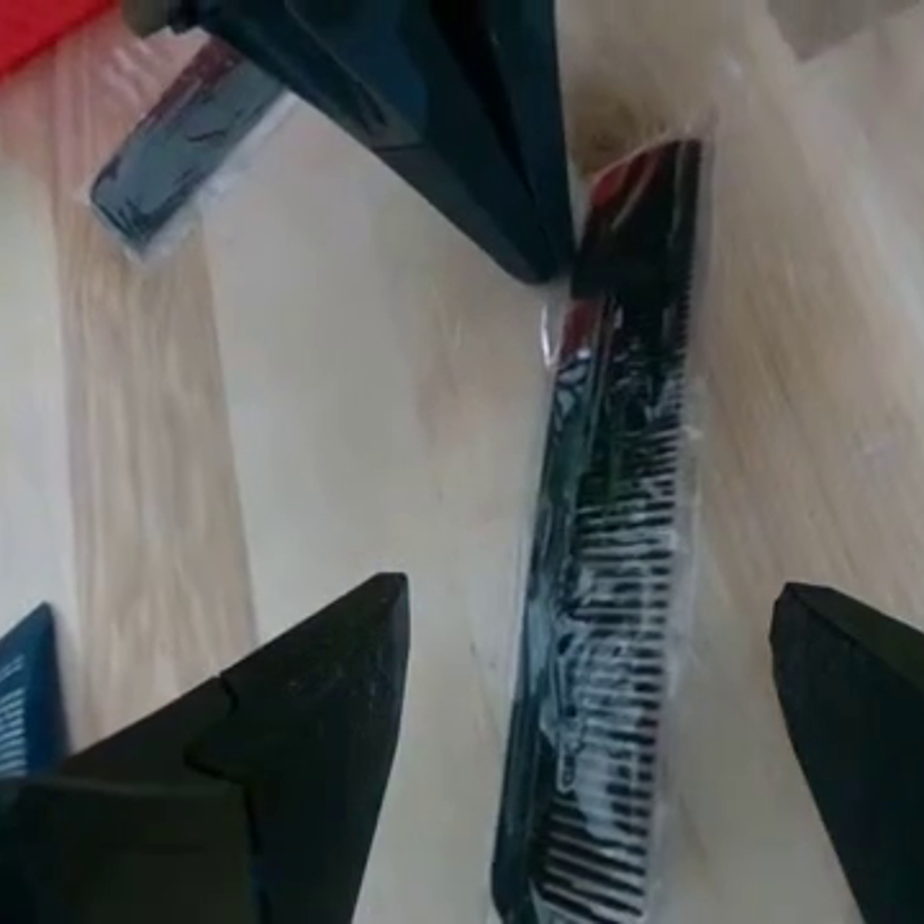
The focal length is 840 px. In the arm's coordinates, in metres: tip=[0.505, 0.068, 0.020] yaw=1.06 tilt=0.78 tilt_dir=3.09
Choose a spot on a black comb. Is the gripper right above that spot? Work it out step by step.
Black comb: pixel (581, 761)
Where the gripper would land: (641, 628)
Gap right in the image: about -0.011 m
Gap up in the image: about -0.020 m
Image right, in the arm's axes = (cos(yaw), sin(yaw)) = (cos(1.06), sin(1.06)) = (0.489, 0.872)
Image up, in the arm's axes = (-sin(yaw), cos(yaw)) = (-0.872, 0.489)
Move = gap right * image right + gap up * image up = -0.011 * (0.489, 0.872) + (-0.020) * (-0.872, 0.489) = (0.012, -0.019) m
Target = tip + move = (0.505, 0.068) + (0.012, -0.019) = (0.517, 0.049) m
Length of the move = sqrt(0.012^2 + (-0.019)^2) = 0.022 m
Lined up (within 0.02 m)? 0.022 >= 0.02, so no
